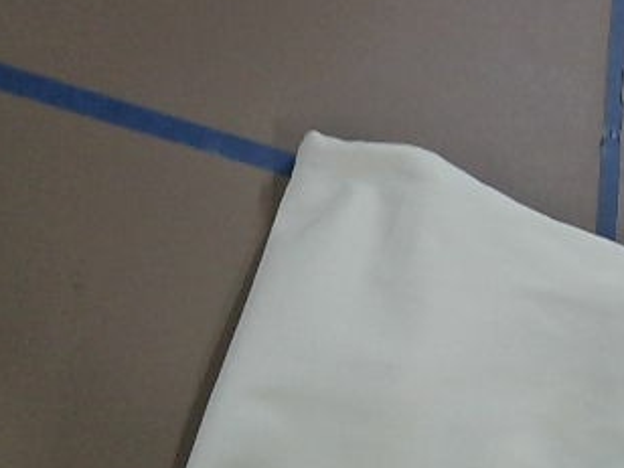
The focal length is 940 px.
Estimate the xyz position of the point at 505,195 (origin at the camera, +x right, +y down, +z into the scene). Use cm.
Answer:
(8.0, -1.6, 38.3)

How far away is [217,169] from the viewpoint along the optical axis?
1.191ft

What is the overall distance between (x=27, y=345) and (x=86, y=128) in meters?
0.082

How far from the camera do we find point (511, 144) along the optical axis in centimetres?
39.6

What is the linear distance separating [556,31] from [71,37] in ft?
0.681

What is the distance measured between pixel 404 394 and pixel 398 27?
15.9cm

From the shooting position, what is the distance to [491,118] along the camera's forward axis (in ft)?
1.307

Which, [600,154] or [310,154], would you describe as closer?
[310,154]

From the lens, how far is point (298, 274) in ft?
1.145

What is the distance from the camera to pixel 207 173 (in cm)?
36.2

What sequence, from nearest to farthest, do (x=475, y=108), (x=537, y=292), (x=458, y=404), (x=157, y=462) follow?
(x=157, y=462) < (x=458, y=404) < (x=537, y=292) < (x=475, y=108)

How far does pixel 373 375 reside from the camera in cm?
34.3

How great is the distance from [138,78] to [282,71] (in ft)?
0.182

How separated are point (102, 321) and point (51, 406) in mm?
33

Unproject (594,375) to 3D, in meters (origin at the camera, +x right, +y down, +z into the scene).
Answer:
(0.112, 0.057, 0.364)

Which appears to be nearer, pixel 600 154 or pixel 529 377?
pixel 529 377

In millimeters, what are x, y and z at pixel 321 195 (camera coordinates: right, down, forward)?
(4, -14, 358)

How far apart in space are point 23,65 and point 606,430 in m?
0.258

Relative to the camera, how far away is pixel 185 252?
34.9cm

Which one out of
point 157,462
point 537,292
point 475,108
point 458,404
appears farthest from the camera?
point 475,108

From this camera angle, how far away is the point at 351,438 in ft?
1.092

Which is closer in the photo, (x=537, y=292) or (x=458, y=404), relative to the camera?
(x=458, y=404)

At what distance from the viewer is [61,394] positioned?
32.3cm
